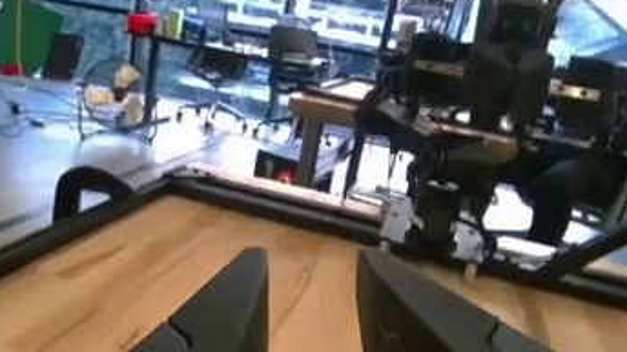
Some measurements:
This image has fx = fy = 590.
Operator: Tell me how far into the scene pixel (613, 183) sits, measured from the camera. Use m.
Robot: 2.25 m
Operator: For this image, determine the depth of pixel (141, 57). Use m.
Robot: 4.92 m
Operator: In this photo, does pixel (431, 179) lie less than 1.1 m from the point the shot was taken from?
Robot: Yes
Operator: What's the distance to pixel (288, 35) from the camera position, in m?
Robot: 4.47 m
